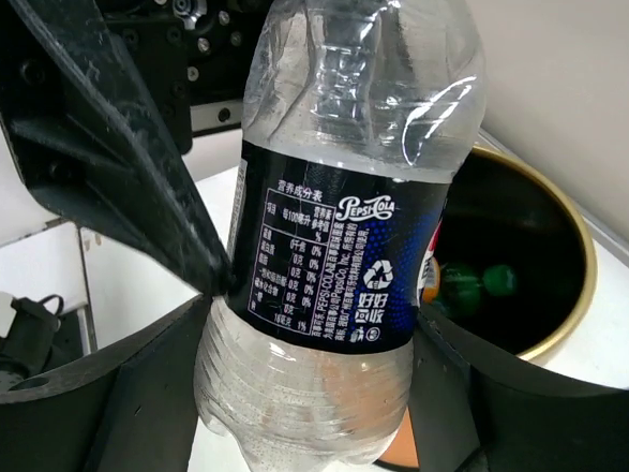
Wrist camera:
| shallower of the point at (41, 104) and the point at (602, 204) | the point at (41, 104) |
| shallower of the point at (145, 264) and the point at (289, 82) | the point at (289, 82) |
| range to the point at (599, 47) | 553 mm |
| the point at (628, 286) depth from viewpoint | 543 mm |
